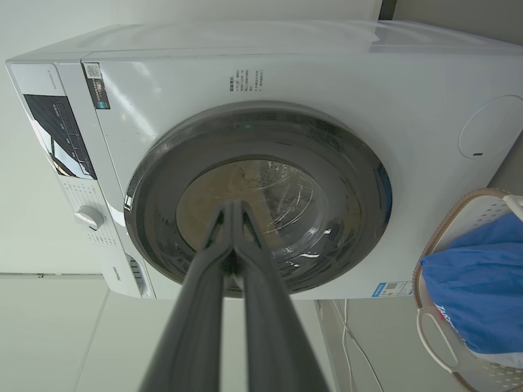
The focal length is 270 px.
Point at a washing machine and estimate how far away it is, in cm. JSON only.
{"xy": [341, 123], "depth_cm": 40.6}
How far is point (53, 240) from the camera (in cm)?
137.3
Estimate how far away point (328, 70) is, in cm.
36.5
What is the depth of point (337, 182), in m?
0.446
